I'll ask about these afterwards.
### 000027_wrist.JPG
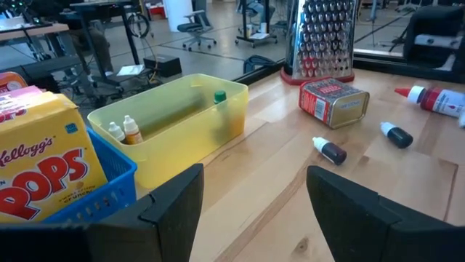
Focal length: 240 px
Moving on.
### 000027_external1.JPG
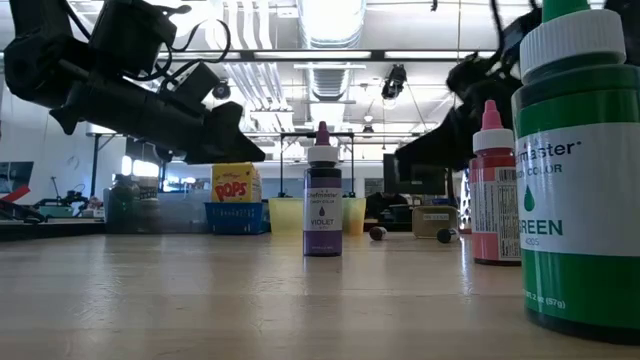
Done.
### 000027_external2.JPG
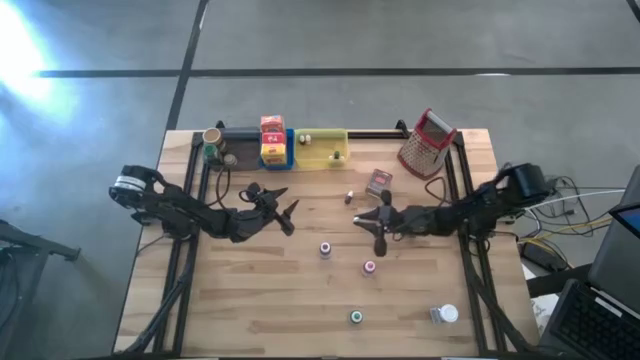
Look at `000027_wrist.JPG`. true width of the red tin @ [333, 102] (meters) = 0.103
